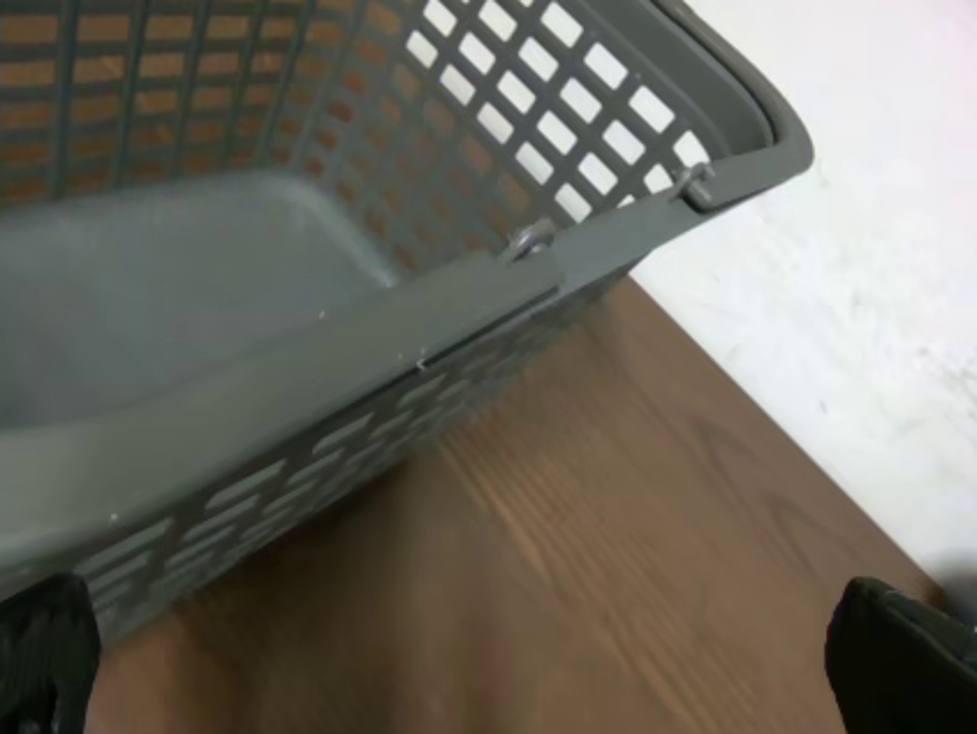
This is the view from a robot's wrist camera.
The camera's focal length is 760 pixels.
how much sideways and how much vertical for the gripper to target the grey basket near (478,77)
1. 0.6 centimetres to the right; 2.3 centimetres down
2. 0.6 centimetres to the right; 2.3 centimetres up
2
Ignoring left-right and up-down, how far ahead of the fingers along the approach axis is the grey basket near (478,77)?
1. 176.1 centimetres
2. 65.6 centimetres
3. 40.0 centimetres
4. 107.5 centimetres
3
